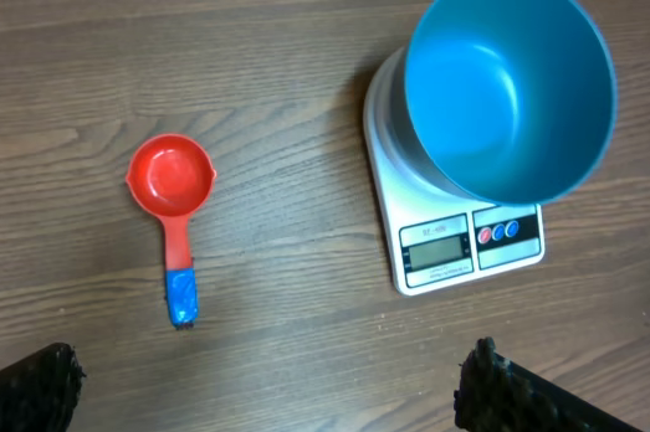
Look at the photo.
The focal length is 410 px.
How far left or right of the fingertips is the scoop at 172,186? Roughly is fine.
The left-right offset of the scoop at 172,186 with respect to the end effector is 0.08 meters left.

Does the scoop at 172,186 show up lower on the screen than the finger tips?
No.

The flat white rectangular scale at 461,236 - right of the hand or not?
Yes.

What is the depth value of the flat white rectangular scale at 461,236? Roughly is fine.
The depth of the flat white rectangular scale at 461,236 is 0.36 meters.

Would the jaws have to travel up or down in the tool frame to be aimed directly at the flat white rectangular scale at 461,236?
To aim directly at the flat white rectangular scale at 461,236, the end effector must shift, in its own frame, down.

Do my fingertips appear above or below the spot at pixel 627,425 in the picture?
In the picture, the fingertips are above the spot at pixel 627,425.

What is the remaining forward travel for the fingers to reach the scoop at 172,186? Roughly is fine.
Looking down the gripper's axis, the fingertips are behind the scoop at 172,186 by 0.23 meters.

